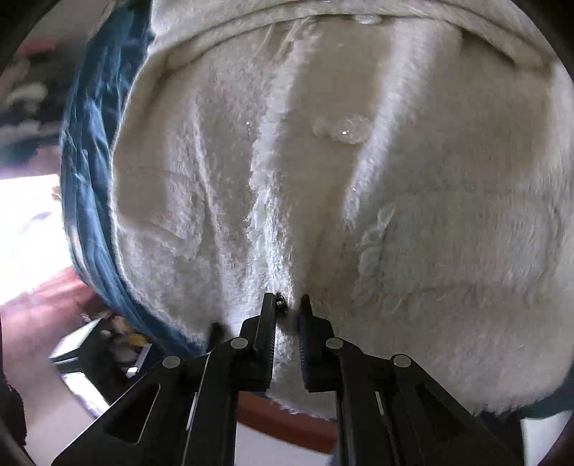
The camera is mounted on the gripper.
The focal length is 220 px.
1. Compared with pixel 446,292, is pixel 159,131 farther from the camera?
yes
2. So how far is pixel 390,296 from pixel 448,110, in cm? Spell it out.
ten centimetres
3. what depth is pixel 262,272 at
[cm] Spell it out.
thirteen centimetres
